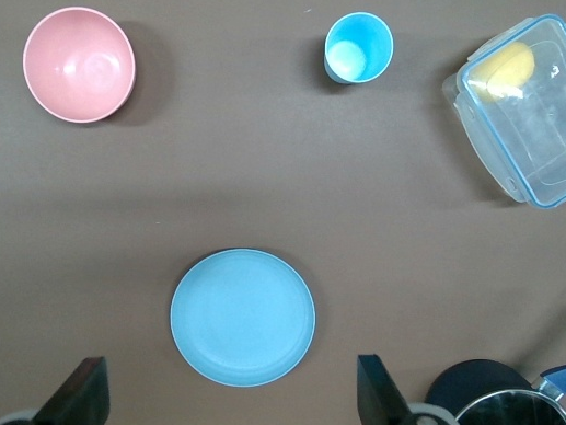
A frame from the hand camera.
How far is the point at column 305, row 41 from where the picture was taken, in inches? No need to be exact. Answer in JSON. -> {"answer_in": 22}
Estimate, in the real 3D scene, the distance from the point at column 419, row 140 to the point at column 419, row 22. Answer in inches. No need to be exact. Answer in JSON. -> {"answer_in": 6}
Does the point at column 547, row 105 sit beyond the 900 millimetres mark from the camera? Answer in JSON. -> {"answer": false}
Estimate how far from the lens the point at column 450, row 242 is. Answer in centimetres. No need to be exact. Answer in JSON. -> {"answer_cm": 59}
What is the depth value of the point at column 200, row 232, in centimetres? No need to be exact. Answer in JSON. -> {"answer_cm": 58}
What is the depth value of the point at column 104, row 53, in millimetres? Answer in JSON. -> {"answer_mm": 529}
